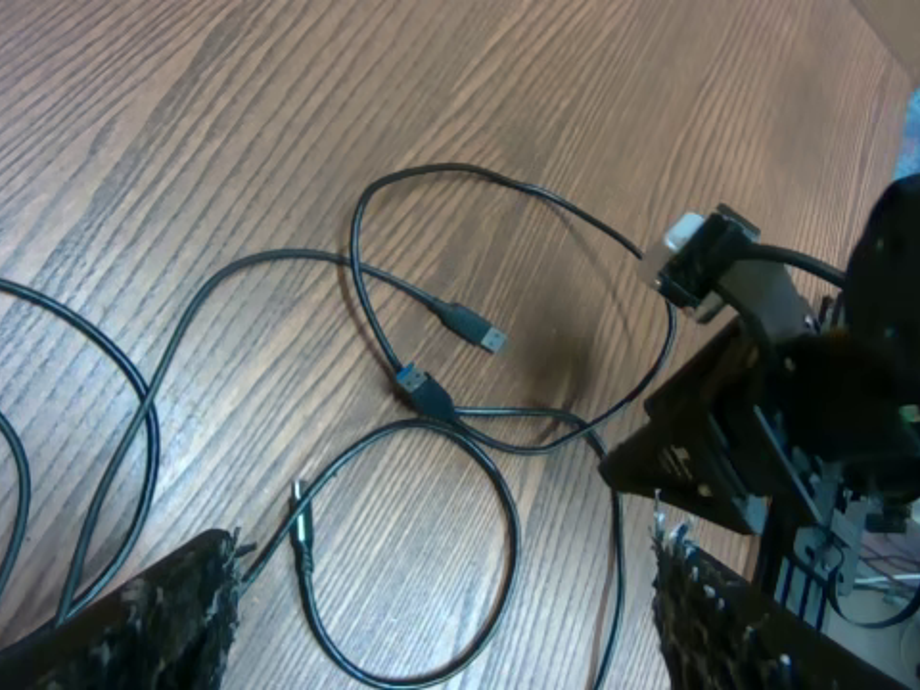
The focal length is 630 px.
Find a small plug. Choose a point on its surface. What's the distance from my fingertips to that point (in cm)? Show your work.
Where the fingertips would meet: at (449, 566), depth ≈ 9.5 cm
Small plug: at (464, 322), depth ≈ 36.0 cm
Ahead = object depth − fingertip depth = 36.0 − 9.5 = 26.5 cm
Right of the fingertips ≈ 0.6 cm
Down from the fingertips ≈ -4.7 cm
Straight-line distance = √(ahead² + right² + down²) = √(26.5² + 0.6² + (-4.7)²) = 26.9 cm
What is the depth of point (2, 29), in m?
0.28
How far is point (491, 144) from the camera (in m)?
0.41
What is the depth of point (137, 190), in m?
0.29
